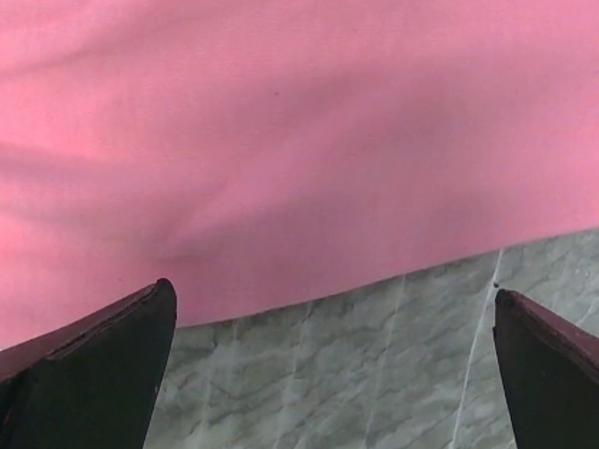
Relative to the camera, the hem located at (330, 101) sits at a depth of 0.19 m.
The distance between the camera and the spot at pixel (99, 116) comes out to 0.17 m.
The straight-line distance between the hem located at (330, 101) and the spot at pixel (96, 253) is 0.09 m.
The spot at pixel (301, 89) is at a depth of 0.18 m.
The estimated distance from the spot at pixel (303, 180) to the spot at pixel (397, 171) is 0.03 m.
